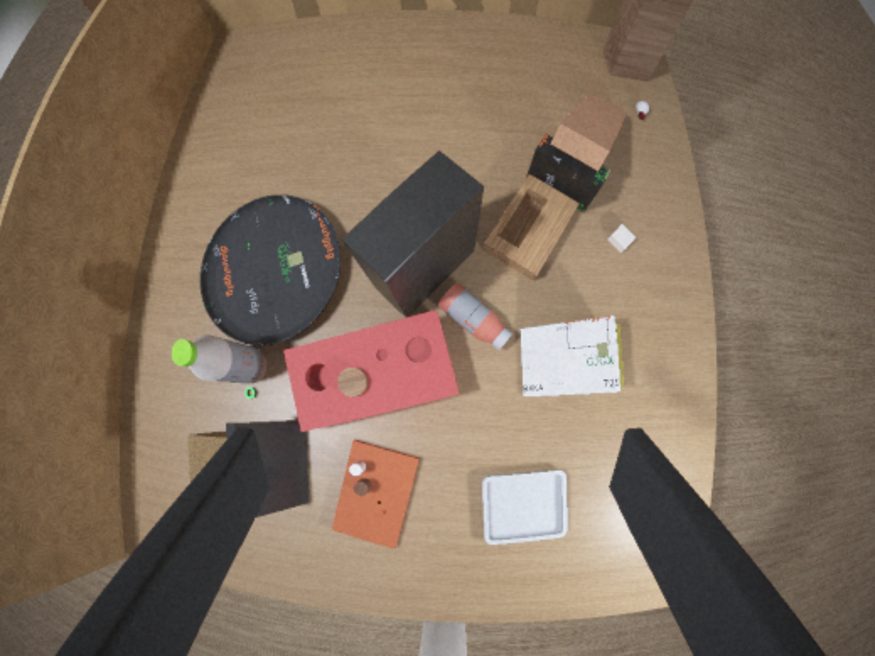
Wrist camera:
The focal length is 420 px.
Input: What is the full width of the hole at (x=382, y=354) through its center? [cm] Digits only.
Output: 1.6
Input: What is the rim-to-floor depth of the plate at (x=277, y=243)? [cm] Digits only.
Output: 2.2
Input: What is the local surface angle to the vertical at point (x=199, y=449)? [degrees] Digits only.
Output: 90
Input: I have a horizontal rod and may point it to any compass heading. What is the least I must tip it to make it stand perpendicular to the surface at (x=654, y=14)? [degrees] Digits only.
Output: 0
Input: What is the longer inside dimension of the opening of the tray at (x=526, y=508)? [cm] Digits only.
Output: 10.6
